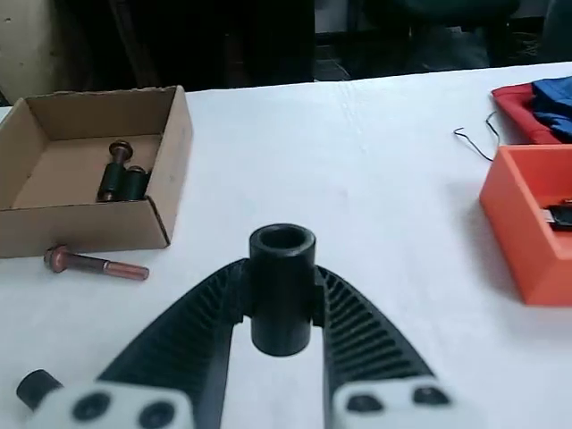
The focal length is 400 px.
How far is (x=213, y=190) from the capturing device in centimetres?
34.8

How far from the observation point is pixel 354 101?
43.3cm

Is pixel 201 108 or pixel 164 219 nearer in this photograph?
pixel 164 219

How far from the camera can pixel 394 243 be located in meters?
0.30

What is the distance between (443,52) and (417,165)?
64.58 inches

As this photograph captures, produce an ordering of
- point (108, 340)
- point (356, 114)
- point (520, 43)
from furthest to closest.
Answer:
1. point (520, 43)
2. point (356, 114)
3. point (108, 340)

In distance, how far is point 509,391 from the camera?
0.22m

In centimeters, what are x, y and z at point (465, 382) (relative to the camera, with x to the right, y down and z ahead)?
(9.6, 9.5, 22.7)

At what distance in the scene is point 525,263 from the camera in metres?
0.25

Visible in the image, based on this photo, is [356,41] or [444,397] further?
[356,41]

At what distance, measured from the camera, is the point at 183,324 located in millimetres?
103

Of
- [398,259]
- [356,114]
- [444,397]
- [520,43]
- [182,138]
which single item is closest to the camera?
[444,397]

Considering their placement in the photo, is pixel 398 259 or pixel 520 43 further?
pixel 520 43

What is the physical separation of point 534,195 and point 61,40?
150.8cm

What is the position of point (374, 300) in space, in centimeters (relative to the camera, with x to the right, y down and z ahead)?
(5.3, 5.7, 26.6)

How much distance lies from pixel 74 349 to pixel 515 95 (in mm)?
441

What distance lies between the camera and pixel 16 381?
0.24 metres

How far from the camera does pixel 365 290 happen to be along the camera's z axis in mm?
272

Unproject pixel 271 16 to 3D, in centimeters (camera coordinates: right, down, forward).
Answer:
(-4.7, -40.1, 81.8)

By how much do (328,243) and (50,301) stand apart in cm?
19.9

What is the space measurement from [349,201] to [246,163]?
106 millimetres

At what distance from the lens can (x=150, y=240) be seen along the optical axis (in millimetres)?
299

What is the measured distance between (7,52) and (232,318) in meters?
1.28
